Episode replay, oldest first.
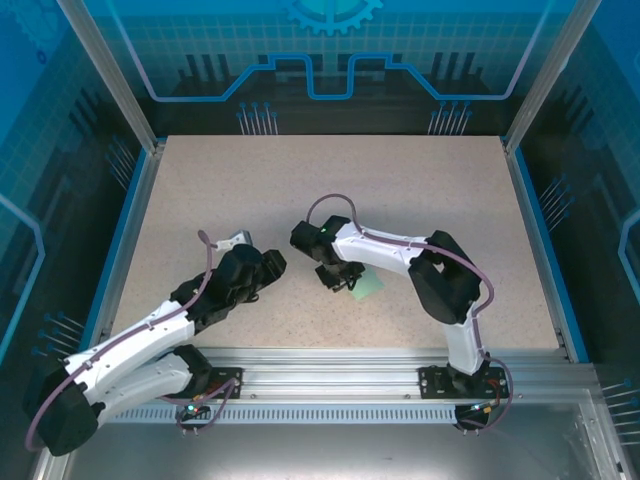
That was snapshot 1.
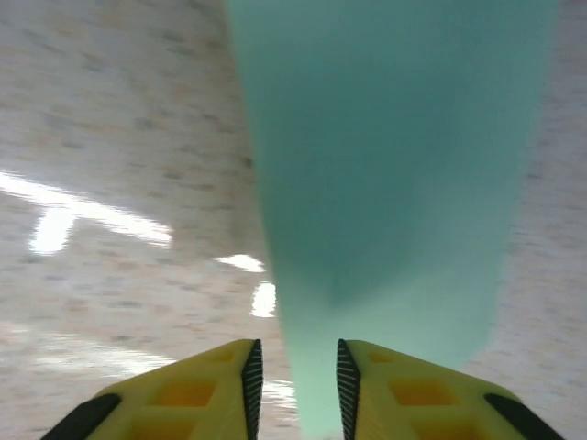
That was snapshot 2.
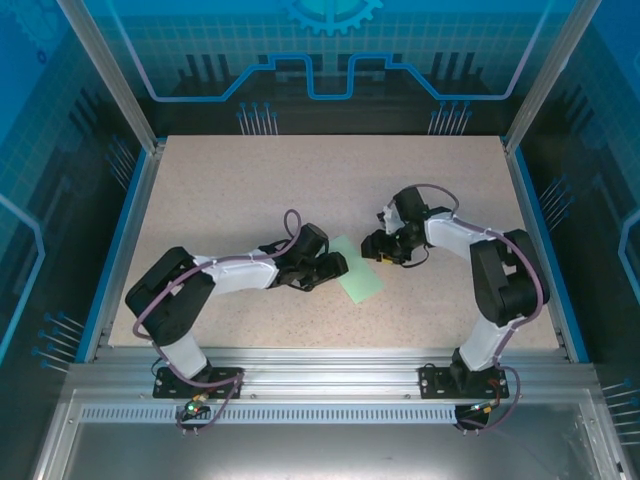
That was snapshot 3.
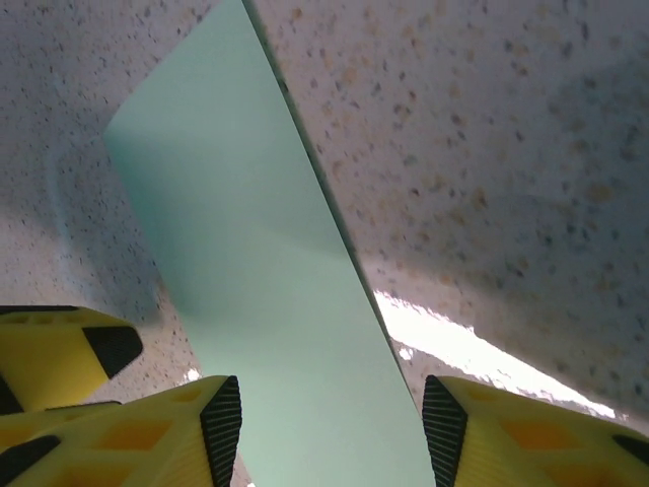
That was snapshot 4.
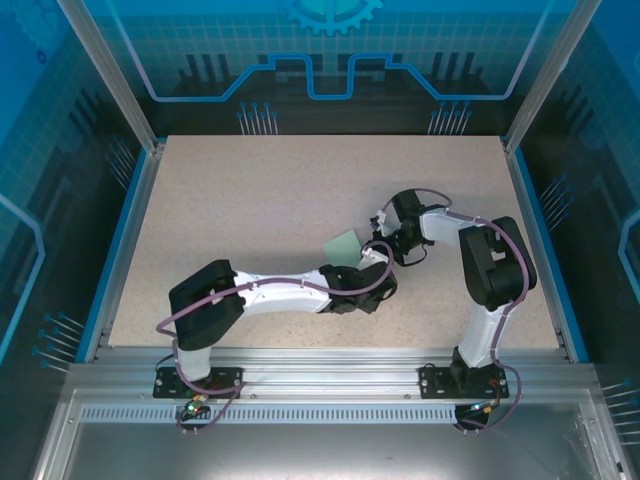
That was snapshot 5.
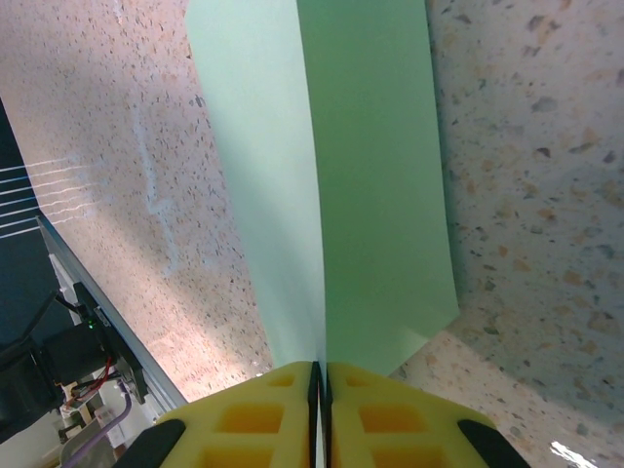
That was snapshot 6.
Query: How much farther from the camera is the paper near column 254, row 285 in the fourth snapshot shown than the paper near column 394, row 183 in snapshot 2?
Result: 3.4 centimetres
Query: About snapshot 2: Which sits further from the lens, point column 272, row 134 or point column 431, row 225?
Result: point column 431, row 225
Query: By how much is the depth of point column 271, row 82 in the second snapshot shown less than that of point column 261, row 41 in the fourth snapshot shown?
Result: 2.4 centimetres
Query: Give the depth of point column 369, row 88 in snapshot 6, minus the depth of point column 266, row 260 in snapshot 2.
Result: -4.6 centimetres
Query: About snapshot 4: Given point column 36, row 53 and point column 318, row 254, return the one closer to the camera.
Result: point column 318, row 254
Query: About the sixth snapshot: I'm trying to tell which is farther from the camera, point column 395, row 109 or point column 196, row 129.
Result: point column 196, row 129
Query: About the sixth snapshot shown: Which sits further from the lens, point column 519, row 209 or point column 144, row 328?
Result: point column 144, row 328
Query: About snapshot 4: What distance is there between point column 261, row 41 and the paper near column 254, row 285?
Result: approximately 8.3 centimetres
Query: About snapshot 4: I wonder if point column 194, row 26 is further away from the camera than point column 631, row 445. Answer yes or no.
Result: yes
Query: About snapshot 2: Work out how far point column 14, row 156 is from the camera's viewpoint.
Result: approximately 9.2 centimetres
